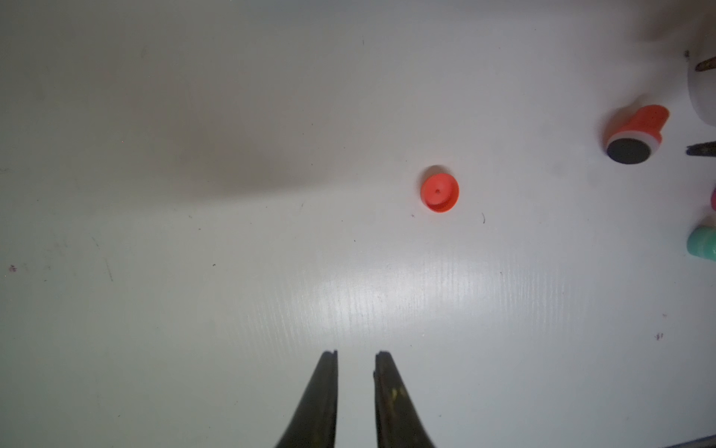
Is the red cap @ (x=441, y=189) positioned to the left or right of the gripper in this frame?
Right, I think.
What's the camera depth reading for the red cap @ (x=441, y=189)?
About 18.2 cm from the camera.
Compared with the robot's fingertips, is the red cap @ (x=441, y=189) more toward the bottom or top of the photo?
The red cap @ (x=441, y=189) is closer to the top edge than the robot's fingertips.
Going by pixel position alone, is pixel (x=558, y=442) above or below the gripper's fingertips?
Pixel (x=558, y=442) appears below the gripper's fingertips in the camera image.
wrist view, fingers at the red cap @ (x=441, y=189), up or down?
I'd say up.
